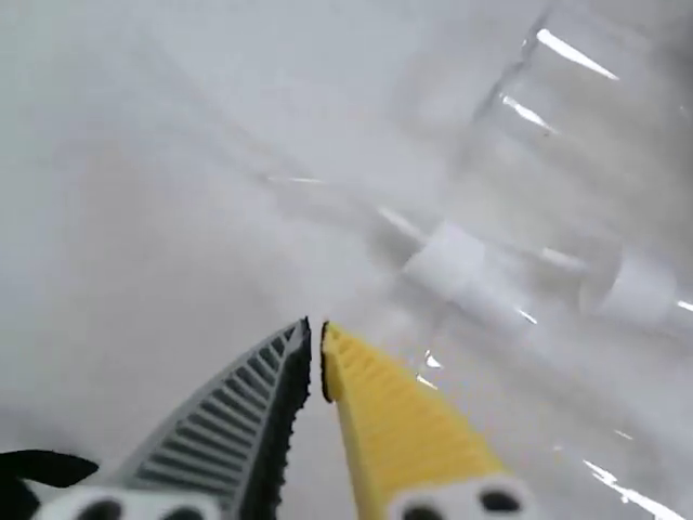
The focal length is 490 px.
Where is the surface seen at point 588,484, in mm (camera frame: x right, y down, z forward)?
(82, 76, 167)

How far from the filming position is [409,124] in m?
0.163

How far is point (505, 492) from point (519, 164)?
108mm

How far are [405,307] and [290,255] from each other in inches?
1.84

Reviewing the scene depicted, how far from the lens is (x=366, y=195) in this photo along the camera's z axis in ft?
0.560

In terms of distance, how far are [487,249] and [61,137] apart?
17.6 cm

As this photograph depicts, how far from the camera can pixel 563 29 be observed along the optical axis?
0.146m

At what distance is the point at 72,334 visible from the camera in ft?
0.718

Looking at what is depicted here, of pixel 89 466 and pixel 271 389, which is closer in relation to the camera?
pixel 271 389

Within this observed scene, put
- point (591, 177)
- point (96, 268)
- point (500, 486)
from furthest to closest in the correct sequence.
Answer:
point (96, 268)
point (591, 177)
point (500, 486)

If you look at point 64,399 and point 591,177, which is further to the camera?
point 64,399

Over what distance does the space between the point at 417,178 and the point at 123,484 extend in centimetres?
12.3

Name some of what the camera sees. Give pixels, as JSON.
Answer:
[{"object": "loose clear plastic bottle", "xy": [574, 118]}]

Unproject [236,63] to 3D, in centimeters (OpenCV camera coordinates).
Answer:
(-4.0, -7.1, 17.6)

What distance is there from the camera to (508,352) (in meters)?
0.166

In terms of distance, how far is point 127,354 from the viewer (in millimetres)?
212

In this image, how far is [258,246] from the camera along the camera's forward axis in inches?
7.31

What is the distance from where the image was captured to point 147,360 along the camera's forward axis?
0.686 feet
